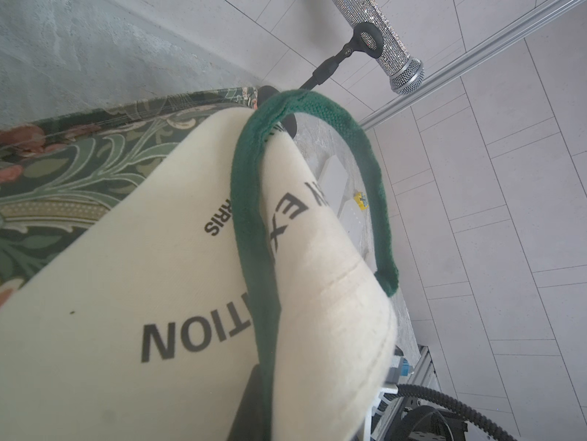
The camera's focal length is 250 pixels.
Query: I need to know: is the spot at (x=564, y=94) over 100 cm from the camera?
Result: No.
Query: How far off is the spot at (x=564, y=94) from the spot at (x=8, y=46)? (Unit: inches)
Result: They're about 38.8 in apart.
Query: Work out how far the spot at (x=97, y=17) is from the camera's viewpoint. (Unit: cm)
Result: I'd say 29.3 cm.
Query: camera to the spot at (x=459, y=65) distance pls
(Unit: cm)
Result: Somewhere near 71.6 cm.
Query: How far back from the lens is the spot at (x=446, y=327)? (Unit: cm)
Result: About 82.8 cm from the camera.
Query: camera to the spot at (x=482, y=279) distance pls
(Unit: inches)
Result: About 29.7 in.
